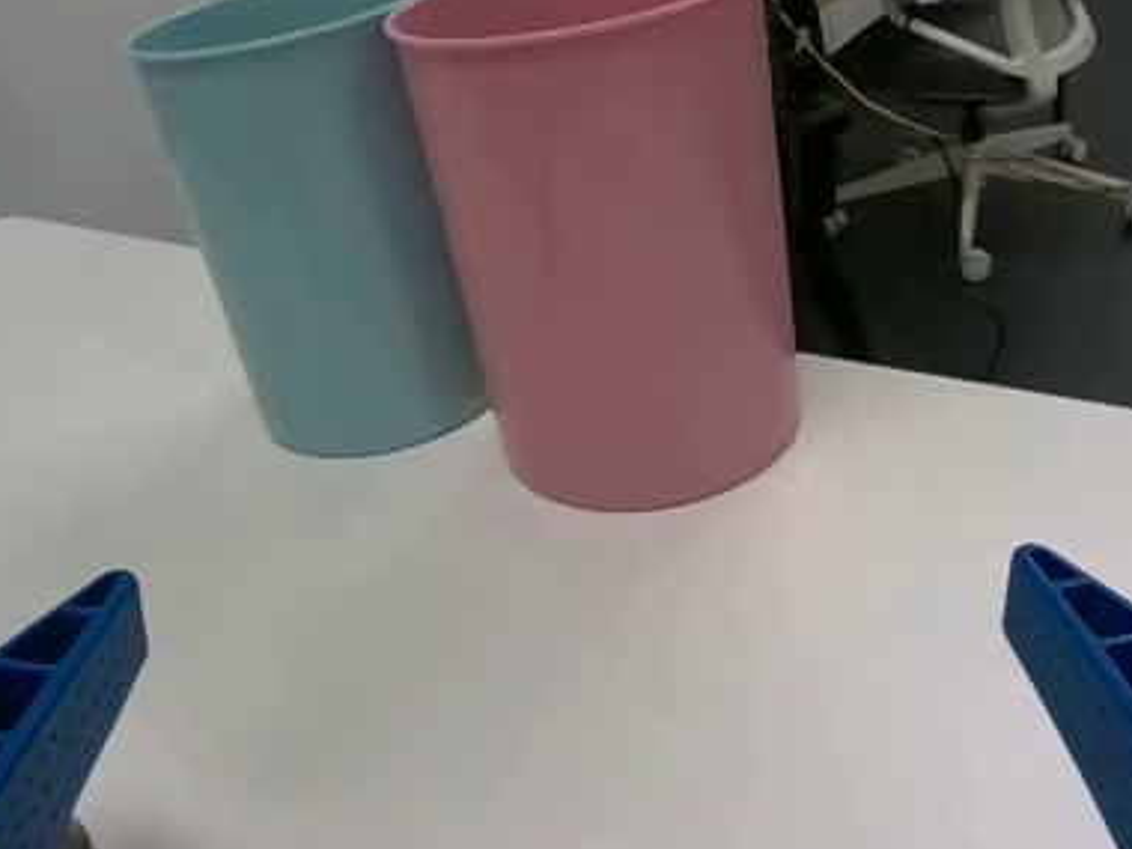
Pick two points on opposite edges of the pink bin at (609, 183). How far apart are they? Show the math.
Actual span ≈ 14.2 cm
Edges: (458, 263), (779, 196)
Span in pixels = sqrt((779 - 458)^2 + (263 - 196)^2) = 328 px
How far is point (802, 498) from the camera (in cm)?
51.3
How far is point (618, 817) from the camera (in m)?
0.379
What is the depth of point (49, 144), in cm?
162.8
